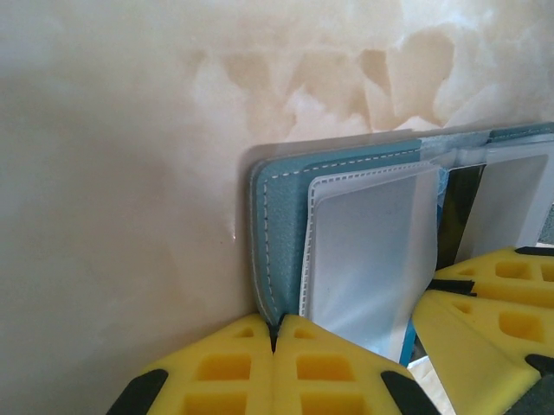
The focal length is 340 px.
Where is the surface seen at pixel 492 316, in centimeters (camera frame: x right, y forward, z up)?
(6.5, 9.9, -3.1)

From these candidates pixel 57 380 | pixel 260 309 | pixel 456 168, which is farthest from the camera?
pixel 456 168

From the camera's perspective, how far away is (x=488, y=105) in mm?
123

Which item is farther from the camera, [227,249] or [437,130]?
[437,130]

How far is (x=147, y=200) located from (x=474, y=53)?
10.9 cm

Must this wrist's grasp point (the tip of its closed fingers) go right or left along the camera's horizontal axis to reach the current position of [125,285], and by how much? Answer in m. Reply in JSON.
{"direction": "left", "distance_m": 0.030}

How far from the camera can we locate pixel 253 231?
0.257 ft

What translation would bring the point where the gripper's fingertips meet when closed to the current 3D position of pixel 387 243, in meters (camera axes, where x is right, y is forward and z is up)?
(0.033, 0.006, 0.025)

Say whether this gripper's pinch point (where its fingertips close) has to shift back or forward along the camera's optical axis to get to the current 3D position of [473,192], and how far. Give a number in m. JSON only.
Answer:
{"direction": "forward", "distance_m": 0.026}

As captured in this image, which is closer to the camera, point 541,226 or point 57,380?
point 57,380

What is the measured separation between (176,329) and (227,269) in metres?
0.018

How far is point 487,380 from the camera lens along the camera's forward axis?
0.092m

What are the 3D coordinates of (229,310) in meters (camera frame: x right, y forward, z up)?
(-0.010, 0.086, -0.025)

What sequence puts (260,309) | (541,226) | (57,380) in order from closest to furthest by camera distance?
(57,380)
(260,309)
(541,226)

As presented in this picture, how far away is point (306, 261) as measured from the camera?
86mm

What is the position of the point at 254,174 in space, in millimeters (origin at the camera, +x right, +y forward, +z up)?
(-4, 74, 8)

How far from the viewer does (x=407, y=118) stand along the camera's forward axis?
0.099 meters

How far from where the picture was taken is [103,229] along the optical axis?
0.202ft

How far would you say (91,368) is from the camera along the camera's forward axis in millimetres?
70

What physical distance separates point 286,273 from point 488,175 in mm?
86

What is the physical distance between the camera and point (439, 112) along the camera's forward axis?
107mm

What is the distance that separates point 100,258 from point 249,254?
0.033 m

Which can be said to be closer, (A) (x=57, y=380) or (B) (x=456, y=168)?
(A) (x=57, y=380)

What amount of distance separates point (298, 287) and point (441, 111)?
0.239ft

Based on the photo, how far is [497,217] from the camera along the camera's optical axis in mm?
130

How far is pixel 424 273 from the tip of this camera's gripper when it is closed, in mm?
57

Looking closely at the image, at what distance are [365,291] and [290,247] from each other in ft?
0.112
